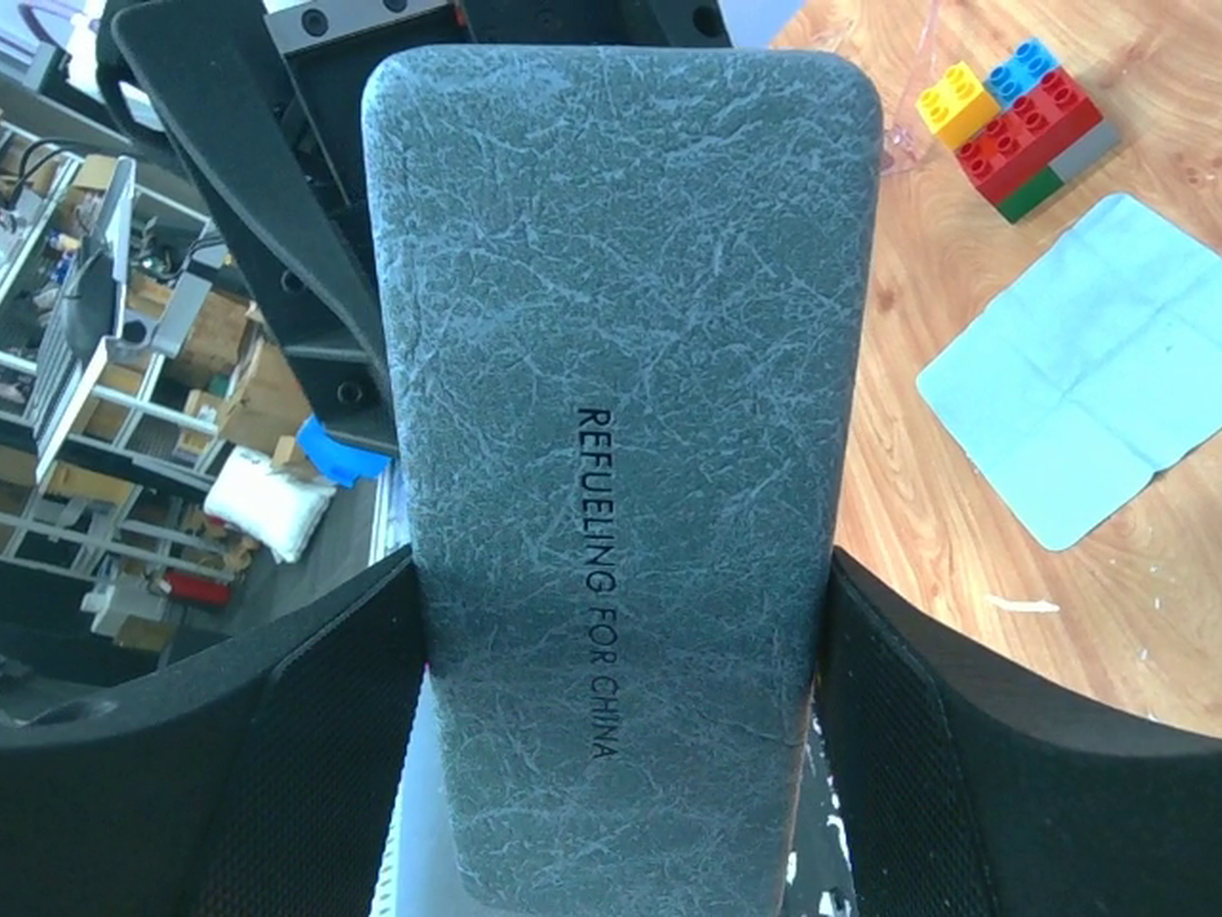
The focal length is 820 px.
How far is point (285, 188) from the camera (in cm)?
16.8
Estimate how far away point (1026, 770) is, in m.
0.061
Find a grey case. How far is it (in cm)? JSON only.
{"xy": [625, 190], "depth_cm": 9.8}
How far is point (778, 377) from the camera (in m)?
0.106
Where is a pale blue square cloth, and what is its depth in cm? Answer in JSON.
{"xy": [1131, 344], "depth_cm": 37.2}
